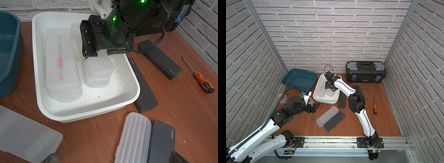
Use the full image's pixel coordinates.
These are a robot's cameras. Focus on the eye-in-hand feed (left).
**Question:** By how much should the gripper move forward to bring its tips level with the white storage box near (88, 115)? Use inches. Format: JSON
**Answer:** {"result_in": 5.2}

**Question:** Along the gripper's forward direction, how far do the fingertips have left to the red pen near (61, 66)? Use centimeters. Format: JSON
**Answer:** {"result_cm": 23.1}

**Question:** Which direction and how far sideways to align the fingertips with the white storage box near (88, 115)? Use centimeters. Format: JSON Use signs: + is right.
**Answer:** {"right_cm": -5.6}

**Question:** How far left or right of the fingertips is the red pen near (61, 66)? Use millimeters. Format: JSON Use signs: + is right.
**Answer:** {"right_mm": -137}

